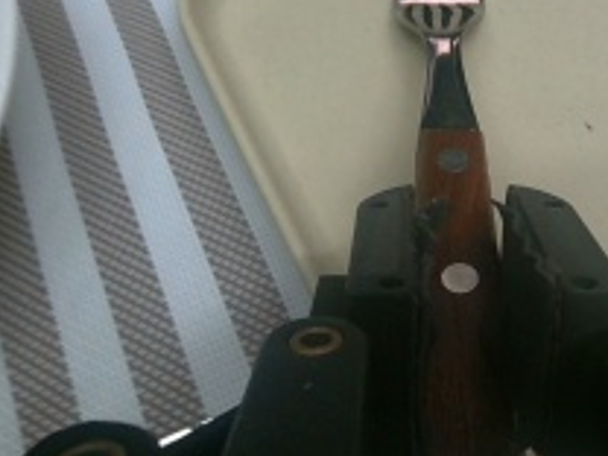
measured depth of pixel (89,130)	16.9 cm
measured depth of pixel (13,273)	15.2 cm
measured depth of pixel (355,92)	16.2 cm
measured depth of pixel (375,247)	8.9 cm
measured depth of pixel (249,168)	14.6 cm
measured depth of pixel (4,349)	14.4 cm
